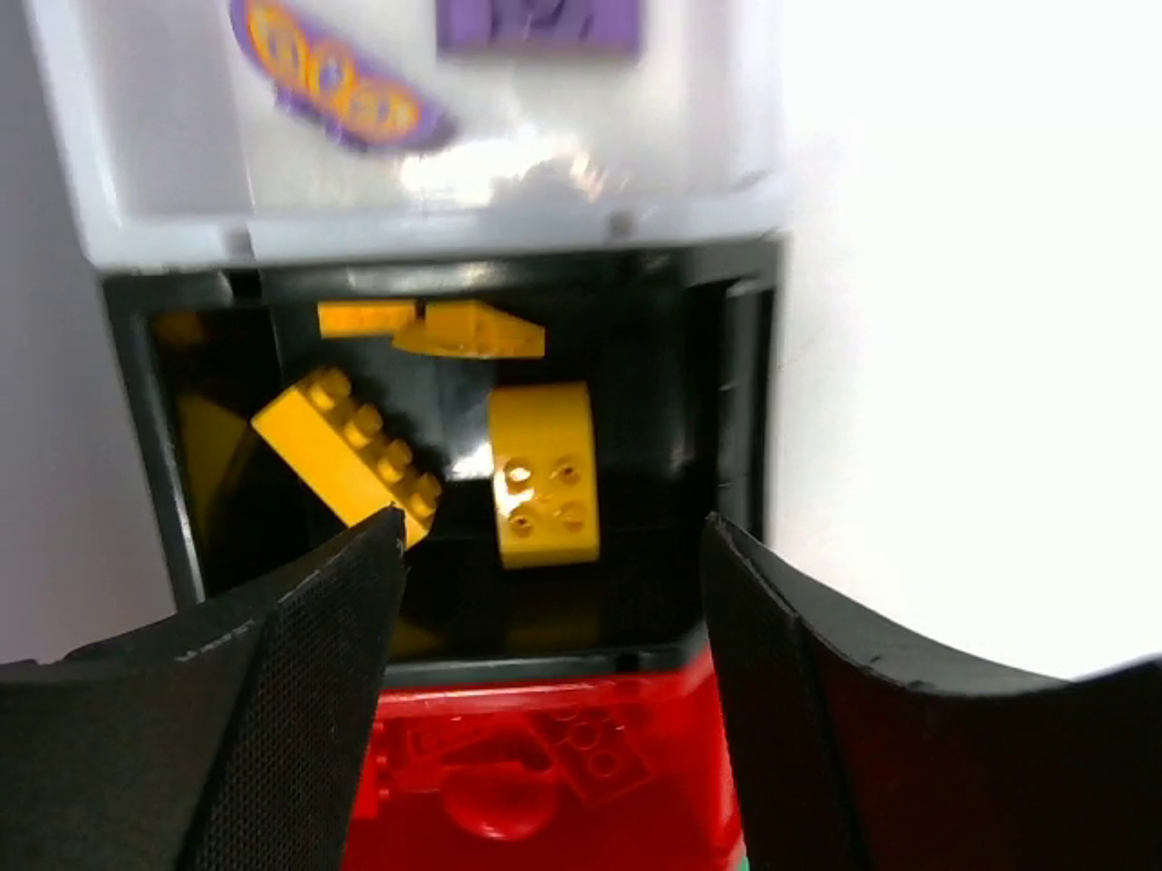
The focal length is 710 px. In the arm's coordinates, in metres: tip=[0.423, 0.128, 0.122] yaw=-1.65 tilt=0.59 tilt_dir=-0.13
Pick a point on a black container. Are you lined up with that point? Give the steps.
Black container: at (663, 331)
Going straight down, the gripper lands at: (554, 425)
Offset right in the image ≈ 0.038 m
Offset up in the image ≈ 0.024 m
Image right, in the arm's axes = (cos(yaw), sin(yaw)) = (cos(-1.65), sin(-1.65)) = (-0.079, -0.997)
Image up, in the arm's axes = (-sin(yaw), cos(yaw)) = (0.997, -0.079)
Move = offset right × image right + offset up × image up = 0.038 × (-0.079, -0.997) + 0.024 × (0.997, -0.079) = (0.021, -0.040) m
Goal = tip + move = (0.423, 0.128) + (0.021, -0.040) = (0.444, 0.088) m
Distance to move = √(0.021² + (-0.040)²) = 0.045 m
Lined up (within 0.02 m)? 0.045 ≥ 0.02, so no
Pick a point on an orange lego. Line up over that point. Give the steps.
Orange lego: at (329, 436)
Going straight down, the gripper lands at: (554, 425)
Offset right in the image ≈ -0.071 m
Offset up in the image ≈ -0.005 m
Image right, in the arm's axes = (cos(yaw), sin(yaw)) = (cos(-1.65), sin(-1.65)) = (-0.079, -0.997)
Image up, in the arm's axes = (-sin(yaw), cos(yaw)) = (0.997, -0.079)
Move = offset right × image right + offset up × image up = -0.071 × (-0.079, -0.997) + (-0.005) × (0.997, -0.079) = (0.001, 0.071) m
Goal = tip + move = (0.423, 0.128) + (0.001, 0.071) = (0.424, 0.199) m
Distance to move = √(0.001² + 0.071²) = 0.071 m
Already lined up (within 0.02 m)? 0.071 ≥ 0.02, so no
